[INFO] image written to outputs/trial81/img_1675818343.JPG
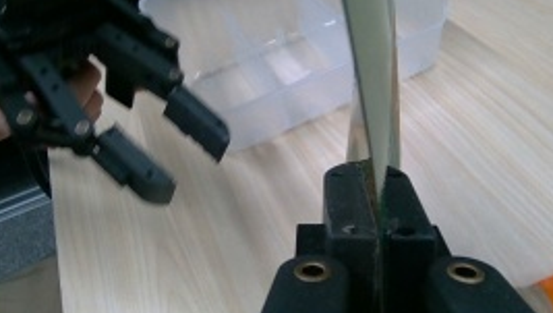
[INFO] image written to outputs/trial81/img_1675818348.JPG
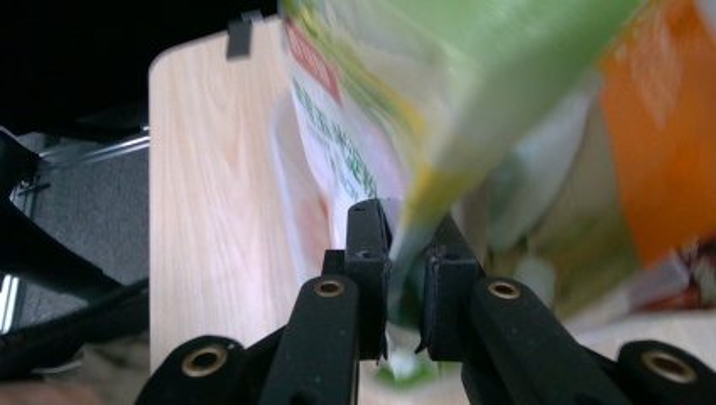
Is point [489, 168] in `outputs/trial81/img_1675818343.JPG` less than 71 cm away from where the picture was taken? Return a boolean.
true
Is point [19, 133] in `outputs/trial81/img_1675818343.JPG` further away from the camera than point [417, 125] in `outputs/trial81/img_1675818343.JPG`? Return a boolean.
false
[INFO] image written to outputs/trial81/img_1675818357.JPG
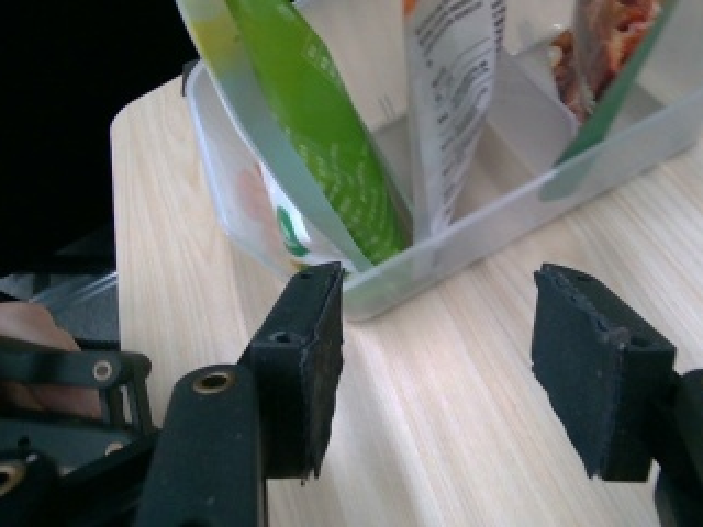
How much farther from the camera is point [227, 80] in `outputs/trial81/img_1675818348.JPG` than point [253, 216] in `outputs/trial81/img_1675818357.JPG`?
9.0 cm
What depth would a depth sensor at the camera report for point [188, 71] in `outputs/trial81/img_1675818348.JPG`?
32.2 cm
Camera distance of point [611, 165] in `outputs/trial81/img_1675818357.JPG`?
21.1 cm
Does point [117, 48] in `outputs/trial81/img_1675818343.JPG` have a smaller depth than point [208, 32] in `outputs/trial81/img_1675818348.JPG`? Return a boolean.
true
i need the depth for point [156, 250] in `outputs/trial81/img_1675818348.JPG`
25.4 cm
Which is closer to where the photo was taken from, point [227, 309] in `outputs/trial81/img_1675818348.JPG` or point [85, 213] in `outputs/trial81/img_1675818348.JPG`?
point [227, 309] in `outputs/trial81/img_1675818348.JPG`
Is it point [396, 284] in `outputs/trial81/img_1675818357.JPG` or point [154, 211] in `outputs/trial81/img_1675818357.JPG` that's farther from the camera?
point [154, 211] in `outputs/trial81/img_1675818357.JPG`
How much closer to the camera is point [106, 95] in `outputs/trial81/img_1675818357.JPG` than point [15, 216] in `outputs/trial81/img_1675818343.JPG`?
39.2 cm
